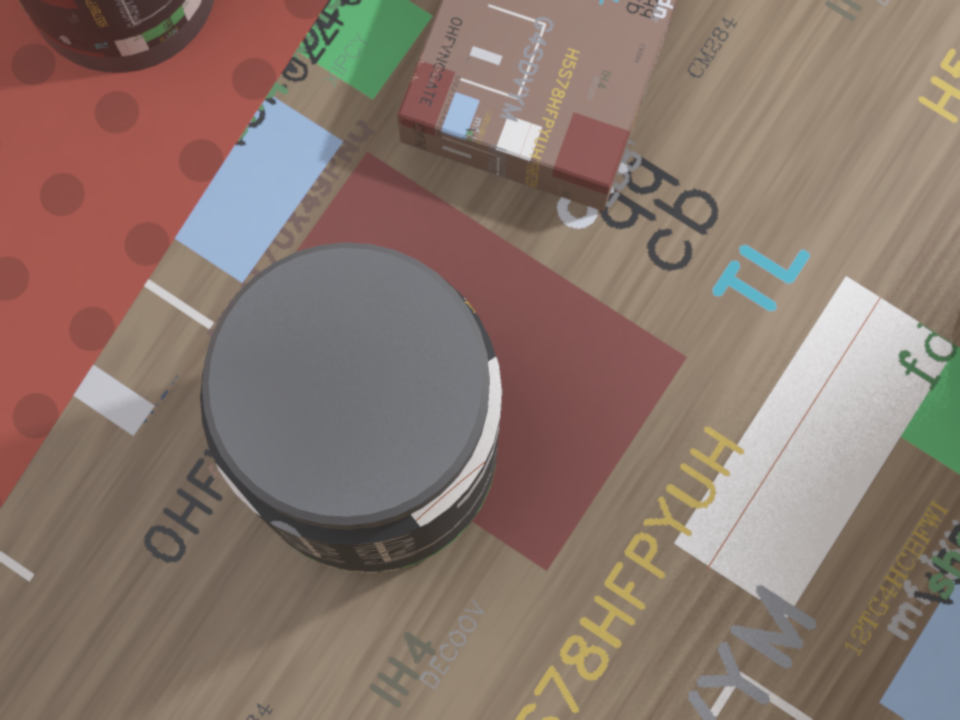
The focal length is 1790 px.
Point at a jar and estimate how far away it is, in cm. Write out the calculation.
Position in the image: (354, 405)
Opposite edges: (252, 509), (464, 298)
Size in pixels = sqrt((464 - 252)**2 + (509 - 298)**2) = 299 px
Physical size ~ 8.0 cm
Depth = focal length * physical size / size in pixels = 1790 * 8.0 / 299 = 47.9 cm
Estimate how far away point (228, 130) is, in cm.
60.0
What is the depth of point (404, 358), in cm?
46.6
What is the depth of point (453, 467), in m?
0.46
